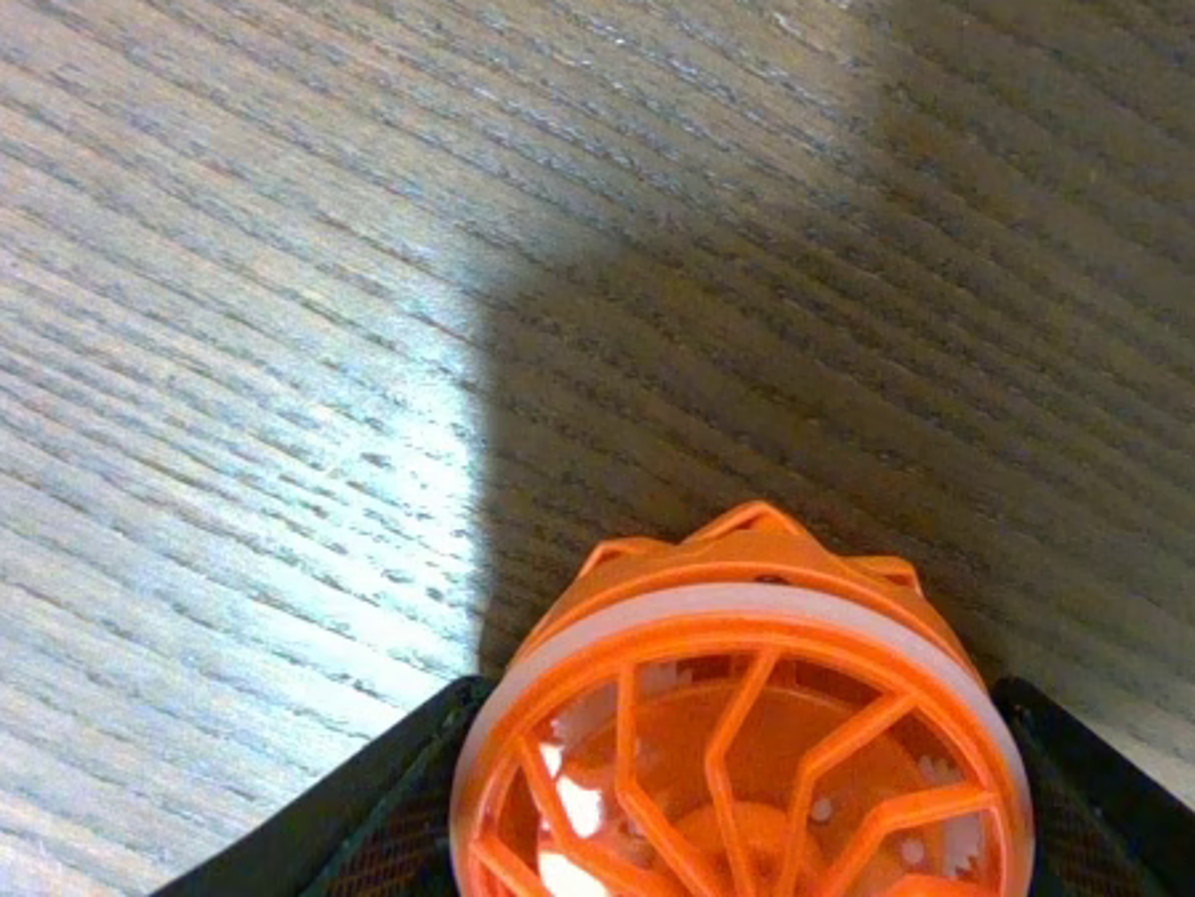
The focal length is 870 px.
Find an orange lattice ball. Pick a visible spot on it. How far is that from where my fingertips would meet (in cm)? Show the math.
Where the fingertips would meet: at (720, 725), depth ≈ 9.5 cm
Orange lattice ball: at (743, 701), depth ≈ 7.1 cm
Forward = object depth - fingertip depth = 7.1 - 9.5 = -2.4 cm
Right of the fingertips ≈ 0.2 cm
Down from the fingertips ≈ -1.1 cm
Straight-line distance = sqrt(forward^2 + right^2 + down^2) = sqrt((-2.4)^2 + 0.2^2 + (-1.1)^2) = 2.6 cm
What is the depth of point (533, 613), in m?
0.094
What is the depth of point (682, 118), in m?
0.080
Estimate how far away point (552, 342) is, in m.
0.086
